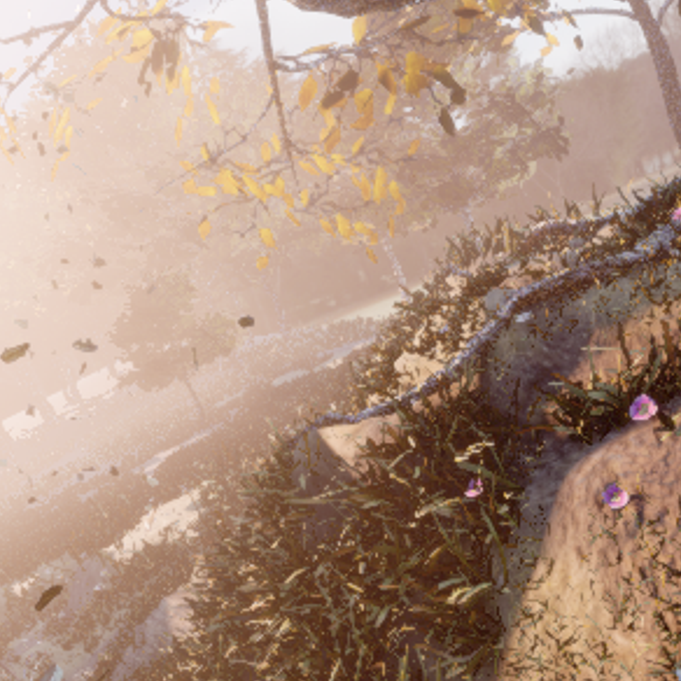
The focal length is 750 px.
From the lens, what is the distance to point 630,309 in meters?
10.2

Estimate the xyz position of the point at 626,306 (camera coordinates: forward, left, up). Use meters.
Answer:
(10.61, -4.03, 0.42)

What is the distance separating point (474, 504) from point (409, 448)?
1280 mm

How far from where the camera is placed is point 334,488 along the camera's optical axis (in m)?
11.4

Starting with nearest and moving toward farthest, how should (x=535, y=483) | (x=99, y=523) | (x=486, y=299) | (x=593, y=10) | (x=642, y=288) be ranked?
(x=535, y=483), (x=642, y=288), (x=486, y=299), (x=99, y=523), (x=593, y=10)

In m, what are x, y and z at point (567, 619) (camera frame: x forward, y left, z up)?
(7.88, -2.47, -3.06)

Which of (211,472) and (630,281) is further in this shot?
(211,472)

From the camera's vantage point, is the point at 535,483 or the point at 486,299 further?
the point at 486,299

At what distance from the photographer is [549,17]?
3725 centimetres

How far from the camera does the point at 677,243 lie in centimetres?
1083

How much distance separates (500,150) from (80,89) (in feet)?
92.9

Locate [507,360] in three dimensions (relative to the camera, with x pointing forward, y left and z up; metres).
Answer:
(11.36, -2.53, -0.36)

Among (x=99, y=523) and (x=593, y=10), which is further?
(x=593, y=10)

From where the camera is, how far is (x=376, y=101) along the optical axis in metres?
49.2

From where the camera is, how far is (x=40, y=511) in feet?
134

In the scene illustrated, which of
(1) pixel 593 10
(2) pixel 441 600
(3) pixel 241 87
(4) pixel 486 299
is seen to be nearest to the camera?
(2) pixel 441 600

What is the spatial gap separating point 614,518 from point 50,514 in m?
34.0

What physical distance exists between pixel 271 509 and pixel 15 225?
6103 centimetres

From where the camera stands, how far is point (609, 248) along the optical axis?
1338 cm

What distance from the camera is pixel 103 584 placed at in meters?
22.8

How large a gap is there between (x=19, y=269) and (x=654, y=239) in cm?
6377

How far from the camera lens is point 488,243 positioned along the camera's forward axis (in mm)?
22744

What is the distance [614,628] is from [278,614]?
17.0 ft
